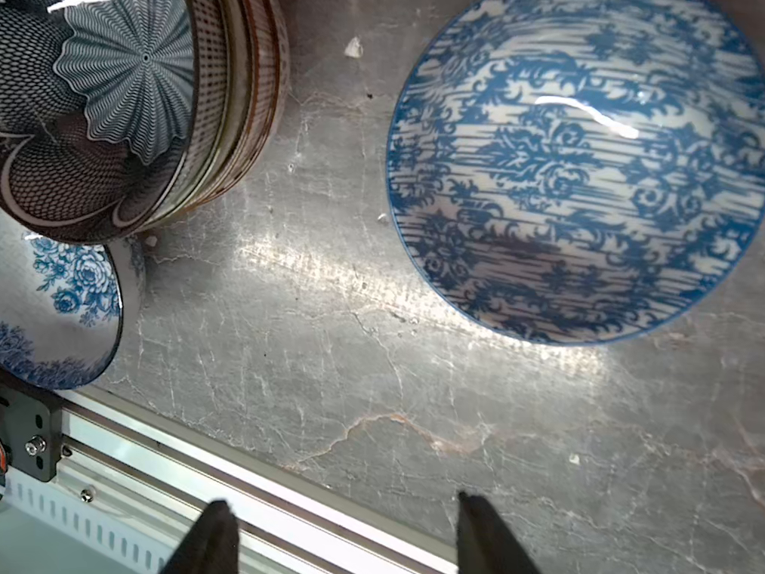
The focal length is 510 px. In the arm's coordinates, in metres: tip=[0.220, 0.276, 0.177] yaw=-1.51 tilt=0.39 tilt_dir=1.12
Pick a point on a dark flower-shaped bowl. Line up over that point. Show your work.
Dark flower-shaped bowl: pixel (65, 32)
Going straight down, the gripper lands at: (438, 307)
Error right in the picture ≈ -0.151 m
Error up in the picture ≈ 0.093 m
Picture right, in the arm's axes = (cos(yaw), sin(yaw)) = (cos(-1.51), sin(-1.51)) = (0.061, -0.998)
Picture up, in the arm's axes = (-sin(yaw), cos(yaw)) = (0.998, 0.061)
Move = error right × picture right + error up × picture up = -0.151 × (0.061, -0.998) + 0.093 × (0.998, 0.061) = (0.084, 0.156) m
Target = tip + move = (0.220, 0.276) + (0.084, 0.156) = (0.304, 0.432) m
Length of the move = √(0.084² + 0.156²) = 0.177 m
Lined up before moving (within 0.02 m)? 0.177 ≥ 0.02, so no
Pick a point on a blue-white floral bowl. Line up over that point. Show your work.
Blue-white floral bowl: pixel (32, 282)
Going straight down, the gripper lands at: (438, 307)
Error right in the picture ≈ -0.248 m
Error up in the picture ≈ -0.033 m (as if seen from straight overhead; perspective puts the point's pixel above the landing spot)
Picture right, in the arm's axes = (cos(yaw), sin(yaw)) = (cos(-1.51), sin(-1.51)) = (0.061, -0.998)
Picture up, in the arm's axes = (-sin(yaw), cos(yaw)) = (0.998, 0.061)
Move = error right × picture right + error up × picture up = -0.248 × (0.061, -0.998) + (-0.033) × (0.998, 0.061) = (-0.048, 0.245) m
Target = tip + move = (0.220, 0.276) + (-0.048, 0.245) = (0.172, 0.521) m
Length of the move = √((-0.048)² + 0.245²) = 0.250 m
Lined up before moving (within 0.02 m)? 0.250 ≥ 0.02, so no
